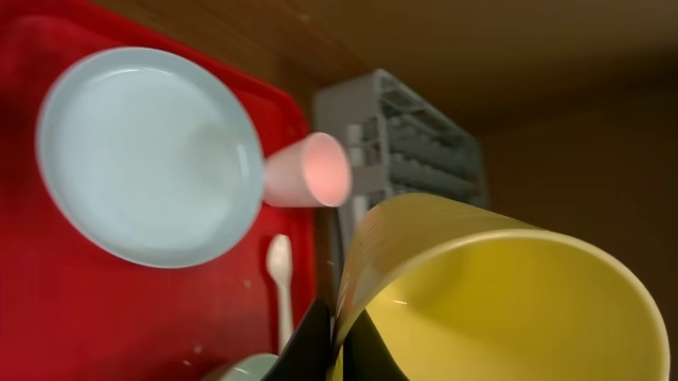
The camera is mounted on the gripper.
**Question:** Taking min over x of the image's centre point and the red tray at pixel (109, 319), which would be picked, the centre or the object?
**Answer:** the object

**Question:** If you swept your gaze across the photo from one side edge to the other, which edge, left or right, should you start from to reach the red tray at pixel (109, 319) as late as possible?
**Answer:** right

